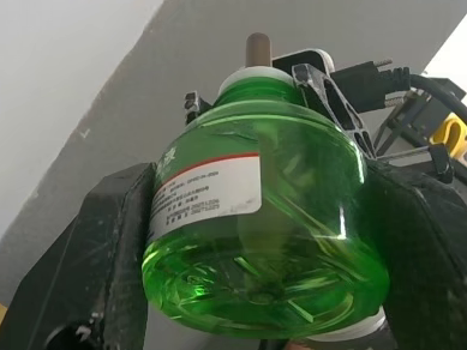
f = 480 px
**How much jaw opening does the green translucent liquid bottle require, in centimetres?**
3.5 cm

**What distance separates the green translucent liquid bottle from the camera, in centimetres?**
7.3 cm

